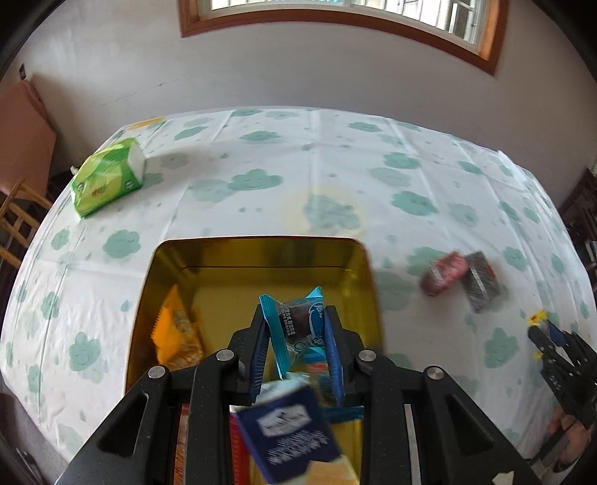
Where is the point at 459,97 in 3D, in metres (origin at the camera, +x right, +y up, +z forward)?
(0.819, 0.785, 0.736)

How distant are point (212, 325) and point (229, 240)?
3.02 inches

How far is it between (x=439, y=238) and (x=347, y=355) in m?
0.233

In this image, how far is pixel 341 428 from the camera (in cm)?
13.9

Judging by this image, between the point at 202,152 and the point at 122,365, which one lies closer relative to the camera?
the point at 122,365

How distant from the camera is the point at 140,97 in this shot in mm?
859

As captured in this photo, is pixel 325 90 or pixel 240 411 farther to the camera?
pixel 325 90

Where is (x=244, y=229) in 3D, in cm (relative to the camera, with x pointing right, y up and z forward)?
(-5.6, 2.6, 24.2)

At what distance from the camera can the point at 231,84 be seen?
2.835 feet

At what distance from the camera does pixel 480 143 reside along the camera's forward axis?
907mm

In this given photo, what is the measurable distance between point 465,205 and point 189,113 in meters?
0.598

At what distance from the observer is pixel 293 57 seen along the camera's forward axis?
74.7cm

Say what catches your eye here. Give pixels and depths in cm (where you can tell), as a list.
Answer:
- orange packet (175, 336): 13.6 cm
- dark blue packet (287, 429): 10.9 cm
- wooden chair (15, 224)
- blue-wrapped snack (299, 328): 11.1 cm
- open gold tin (258, 254): 19.3 cm
- green tissue pack (108, 175): 24.0 cm

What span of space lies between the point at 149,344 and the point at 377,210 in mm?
272

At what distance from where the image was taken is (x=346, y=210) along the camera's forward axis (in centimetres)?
25.8

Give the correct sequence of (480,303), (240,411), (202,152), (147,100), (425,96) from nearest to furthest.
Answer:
(240,411) → (480,303) → (202,152) → (425,96) → (147,100)

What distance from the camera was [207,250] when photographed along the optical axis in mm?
186

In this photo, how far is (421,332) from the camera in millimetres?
182
